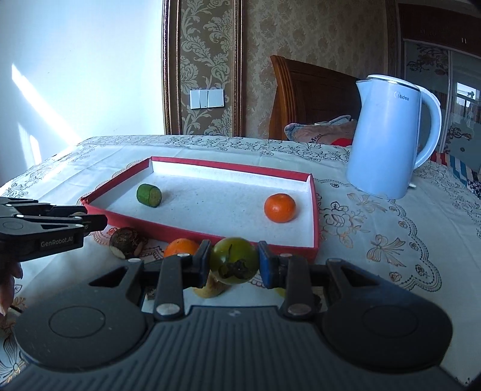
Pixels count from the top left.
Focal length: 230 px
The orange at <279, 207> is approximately 4 centimetres in width.
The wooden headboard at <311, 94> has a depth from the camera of 126 centimetres.
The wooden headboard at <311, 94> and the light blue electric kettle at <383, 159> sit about 108 centimetres from each other.
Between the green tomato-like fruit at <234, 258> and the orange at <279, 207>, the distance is 18 centimetres.
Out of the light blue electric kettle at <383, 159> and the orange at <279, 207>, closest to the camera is the orange.
